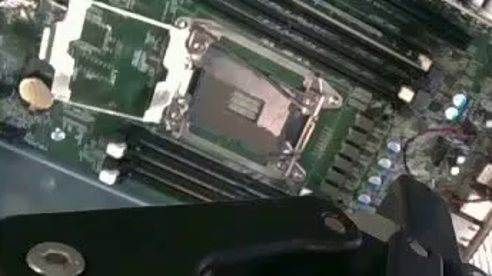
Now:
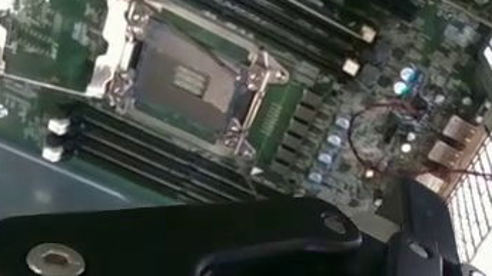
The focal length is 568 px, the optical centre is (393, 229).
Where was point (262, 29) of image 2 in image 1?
[318, 56]
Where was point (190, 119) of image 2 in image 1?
[243, 142]
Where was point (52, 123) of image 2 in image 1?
[110, 147]
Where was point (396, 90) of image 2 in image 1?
[448, 115]
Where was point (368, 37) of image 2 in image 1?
[425, 66]
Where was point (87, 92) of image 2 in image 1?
[145, 117]
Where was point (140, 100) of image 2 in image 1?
[195, 124]
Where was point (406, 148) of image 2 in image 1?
[455, 170]
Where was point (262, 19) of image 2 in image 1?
[319, 47]
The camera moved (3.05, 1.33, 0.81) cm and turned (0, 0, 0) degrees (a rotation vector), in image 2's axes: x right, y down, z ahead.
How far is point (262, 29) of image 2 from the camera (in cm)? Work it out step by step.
Same point in image 1: (318, 56)
Lens distortion: small
Corrected for the turn = (318, 56) rotated by (0, 0, 0) degrees = (318, 56)
Shift in x = 318 − 262 = 56 px
Pixels from centre = 318 − 393 = -75 px
Depth = (focal length × move right − pixels from centre × move ahead) / shift = (568 × 3.05 − (-75) × 0.81) / 56 = (1732.4 − (-60.75)) / 56 = 1793.15 / 56 = 32.0 cm
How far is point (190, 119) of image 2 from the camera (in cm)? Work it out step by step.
Same point in image 1: (243, 142)
Lens distortion: small
Corrected for the turn = (243, 142) rotated by (0, 0, 0) degrees = (243, 142)
Shift in x = 243 − 190 = 53 px
Pixels from centre = 243 − 393 = -150 px
Depth = (focal length × move right − pixels from centre × move ahead) / shift = (568 × 3.05 − (-150) × 0.81) / 53 = (1732.4 − (-121.5)) / 53 = 1853.9 / 53 = 35.0 cm
